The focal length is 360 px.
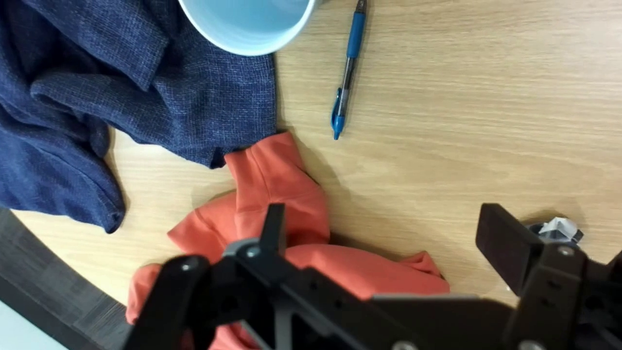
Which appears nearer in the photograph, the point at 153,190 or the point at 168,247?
the point at 153,190

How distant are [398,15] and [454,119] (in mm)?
112

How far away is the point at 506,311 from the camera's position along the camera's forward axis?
91 mm

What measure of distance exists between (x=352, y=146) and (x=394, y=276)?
0.160 m

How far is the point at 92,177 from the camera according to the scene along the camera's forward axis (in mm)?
504

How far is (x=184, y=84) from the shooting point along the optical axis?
375mm

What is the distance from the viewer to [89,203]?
541 mm

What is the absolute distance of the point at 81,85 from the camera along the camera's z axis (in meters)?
0.375

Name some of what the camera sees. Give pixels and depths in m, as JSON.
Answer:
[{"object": "blue cup", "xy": [250, 25], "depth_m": 0.269}, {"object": "pen", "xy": [349, 70], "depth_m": 0.341}]

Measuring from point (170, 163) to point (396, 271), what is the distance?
315mm

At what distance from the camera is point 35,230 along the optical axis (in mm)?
630

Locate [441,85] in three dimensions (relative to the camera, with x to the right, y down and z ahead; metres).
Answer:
(0.120, -0.085, 0.334)

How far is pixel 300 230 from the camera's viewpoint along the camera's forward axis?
41.7cm

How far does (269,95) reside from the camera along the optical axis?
1.228 feet

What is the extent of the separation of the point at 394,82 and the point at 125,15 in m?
0.259

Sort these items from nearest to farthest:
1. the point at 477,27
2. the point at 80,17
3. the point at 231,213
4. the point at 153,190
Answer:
the point at 477,27 < the point at 80,17 < the point at 231,213 < the point at 153,190

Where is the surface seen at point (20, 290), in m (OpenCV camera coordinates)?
(-1.982, 0.778, 2.416)

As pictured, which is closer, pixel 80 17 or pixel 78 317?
pixel 80 17
